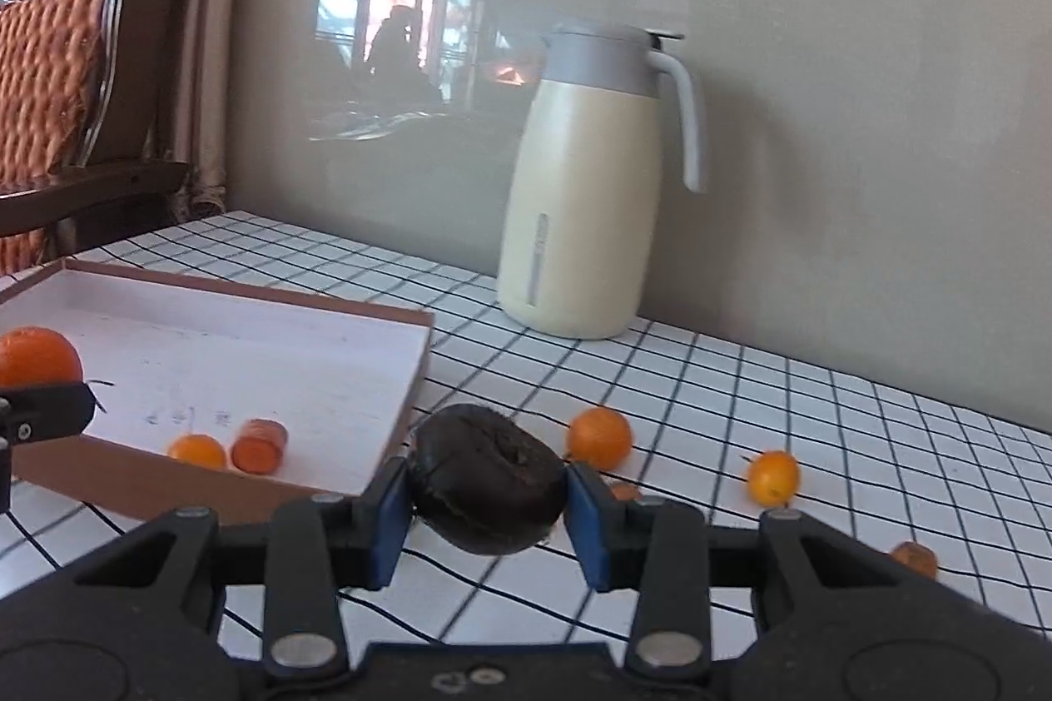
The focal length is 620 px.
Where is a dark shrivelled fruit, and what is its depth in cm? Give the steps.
Pixel: (492, 488)
Edges: (443, 537), (519, 427)
Apparent span = sqrt((519 - 443)^2 + (537 - 427)^2) = 134 px
Real span ≈ 3.0 cm
Distance = focal length * real span / apparent span = 620 * 3.0 / 134 = 13.9 cm
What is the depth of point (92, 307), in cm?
45.0
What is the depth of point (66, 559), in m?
0.228
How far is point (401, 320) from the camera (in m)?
0.440
